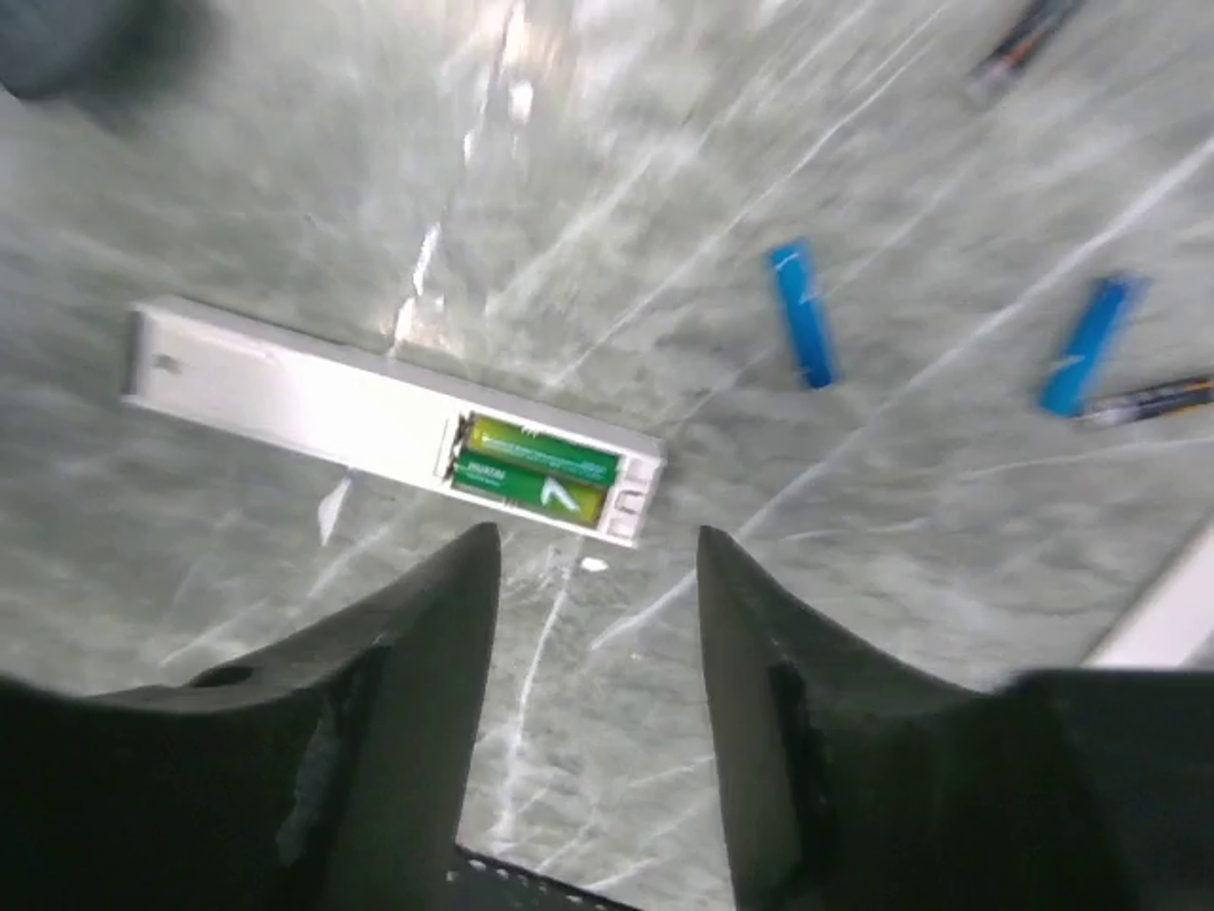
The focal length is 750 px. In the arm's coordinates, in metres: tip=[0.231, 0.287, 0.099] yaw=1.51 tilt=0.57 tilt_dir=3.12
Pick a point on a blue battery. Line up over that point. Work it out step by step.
Blue battery: pixel (790, 257)
Where the gripper would land: (610, 445)
Offset right in the picture ≈ 0.050 m
Offset up in the picture ≈ 0.052 m
Picture right, in the arm's axes = (cos(yaw), sin(yaw)) = (cos(1.51), sin(1.51)) = (0.061, 0.998)
Picture up, in the arm's axes = (-sin(yaw), cos(yaw)) = (-0.998, 0.061)
Move = offset right × picture right + offset up × picture up = 0.050 × (0.061, 0.998) + 0.052 × (-0.998, 0.061) = (-0.049, 0.053) m
Goal = tip + move = (0.231, 0.287) + (-0.049, 0.053) = (0.182, 0.340) m
Distance to move = √((-0.049)² + 0.053²) = 0.072 m
Lined up to begin with (within 0.02 m)? 0.072 ≥ 0.02, so no
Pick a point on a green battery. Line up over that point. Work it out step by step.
Green battery: pixel (503, 441)
Where the gripper would land: (610, 445)
Offset right in the picture ≈ -0.030 m
Offset up in the picture ≈ 0.002 m
Picture right, in the arm's axes = (cos(yaw), sin(yaw)) = (cos(1.51), sin(1.51)) = (0.061, 0.998)
Picture up, in the arm's axes = (-sin(yaw), cos(yaw)) = (-0.998, 0.061)
Move = offset right × picture right + offset up × picture up = -0.030 × (0.061, 0.998) + 0.002 × (-0.998, 0.061) = (-0.004, -0.030) m
Goal = tip + move = (0.231, 0.287) + (-0.004, -0.030) = (0.227, 0.257) m
Distance to move = √((-0.004)² + (-0.030)²) = 0.030 m
Lined up to begin with (within 0.02 m)? 0.030 ≥ 0.02, so no
